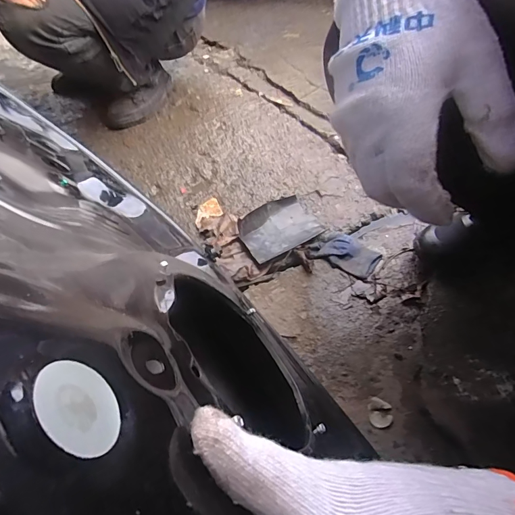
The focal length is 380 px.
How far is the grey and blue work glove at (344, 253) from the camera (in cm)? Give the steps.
Edge pixels: (307, 244), (373, 272)
Real span ≈ 12.0 cm
Span in pixels = √((373 - 307)² + (272 - 244)²) = 72 px
Distance from the camera = focal length · real span / span in pixels = 380 · 12.0 / 72 = 63.3 cm
